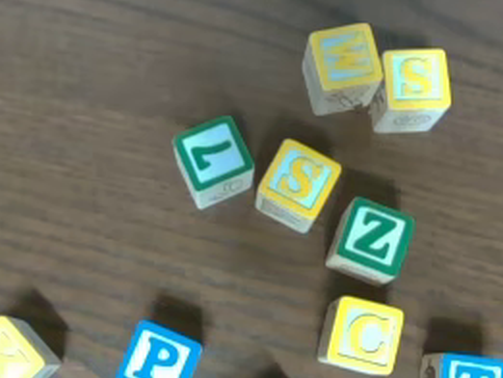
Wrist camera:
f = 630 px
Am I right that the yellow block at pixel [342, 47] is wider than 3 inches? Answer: no
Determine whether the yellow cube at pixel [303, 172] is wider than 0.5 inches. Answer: yes
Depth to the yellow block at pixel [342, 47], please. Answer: 11.8 inches
